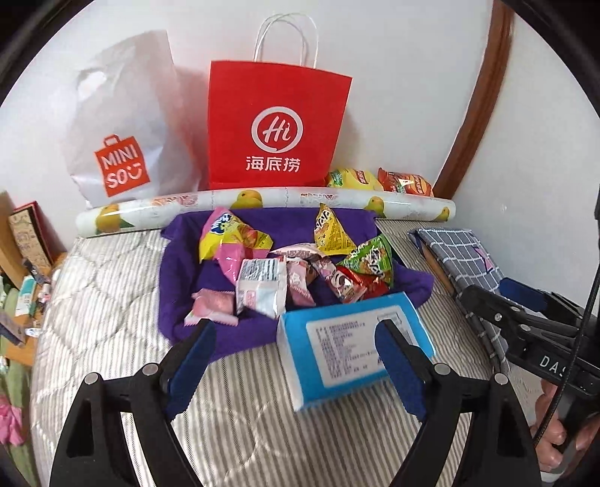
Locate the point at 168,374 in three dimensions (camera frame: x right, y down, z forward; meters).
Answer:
(-0.047, 0.042, 0.067)

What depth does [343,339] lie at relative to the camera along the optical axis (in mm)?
202

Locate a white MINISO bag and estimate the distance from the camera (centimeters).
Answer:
[124,124], 21.7 centimeters

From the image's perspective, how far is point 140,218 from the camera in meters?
0.31

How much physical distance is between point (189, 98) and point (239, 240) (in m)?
0.30

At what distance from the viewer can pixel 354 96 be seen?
1.314 ft

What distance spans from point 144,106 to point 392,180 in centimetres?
55.7

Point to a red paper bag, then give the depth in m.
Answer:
[278, 124], 0.323 m

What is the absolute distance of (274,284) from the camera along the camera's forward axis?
23.5 cm

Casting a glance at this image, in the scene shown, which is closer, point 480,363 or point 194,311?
point 194,311

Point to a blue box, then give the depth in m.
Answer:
(353, 348), 0.196 m

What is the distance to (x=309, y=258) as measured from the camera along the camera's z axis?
0.30m

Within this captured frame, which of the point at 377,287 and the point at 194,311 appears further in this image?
the point at 377,287

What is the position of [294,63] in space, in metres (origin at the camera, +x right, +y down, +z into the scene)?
(-0.003, -0.377, 0.321)

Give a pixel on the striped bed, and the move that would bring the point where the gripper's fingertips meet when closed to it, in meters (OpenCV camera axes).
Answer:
[113,300], offset (-0.250, 0.020, 0.108)

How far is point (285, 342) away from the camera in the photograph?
0.20 meters

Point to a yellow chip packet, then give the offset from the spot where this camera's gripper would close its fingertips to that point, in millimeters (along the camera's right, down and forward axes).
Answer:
(351, 178), offset (123, -217, 351)

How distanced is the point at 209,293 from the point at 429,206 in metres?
0.51

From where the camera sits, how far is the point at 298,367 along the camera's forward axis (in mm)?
178

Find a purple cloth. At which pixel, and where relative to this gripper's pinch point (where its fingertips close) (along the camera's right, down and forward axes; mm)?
[176,277], offset (-139, -14, 114)

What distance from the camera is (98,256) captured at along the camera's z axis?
278 mm

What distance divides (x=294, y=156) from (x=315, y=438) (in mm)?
408
